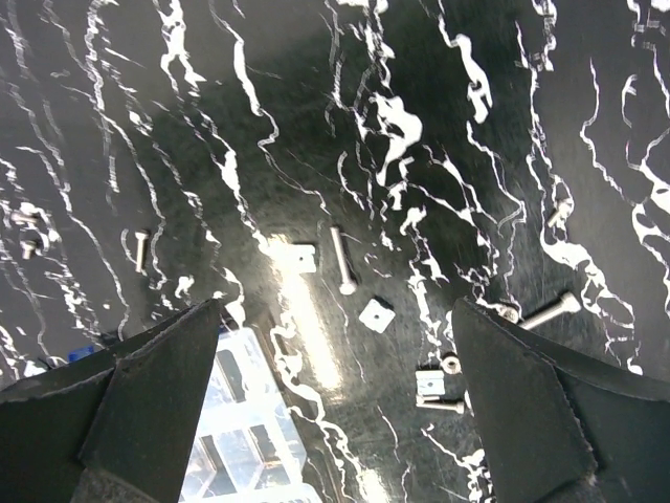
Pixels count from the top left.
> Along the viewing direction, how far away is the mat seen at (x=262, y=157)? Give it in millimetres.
The z-distance from the camera to the mat seen at (x=262, y=157) is 293 mm.
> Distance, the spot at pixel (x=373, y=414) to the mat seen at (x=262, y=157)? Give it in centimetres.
distance from the spot at pixel (x=373, y=414) to the mat seen at (x=262, y=157) is roughly 21.7 cm
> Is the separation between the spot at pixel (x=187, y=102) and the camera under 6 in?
No
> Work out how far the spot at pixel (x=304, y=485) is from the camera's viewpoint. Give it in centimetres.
The distance from the camera to the spot at pixel (x=304, y=485) is 33.3 cm.
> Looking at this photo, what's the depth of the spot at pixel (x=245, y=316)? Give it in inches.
Looking through the camera, the spot at pixel (x=245, y=316) is about 12.9 in away.
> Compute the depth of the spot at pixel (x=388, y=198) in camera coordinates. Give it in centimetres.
Seen from the camera, the spot at pixel (x=388, y=198) lies at a depth of 28.3 cm.
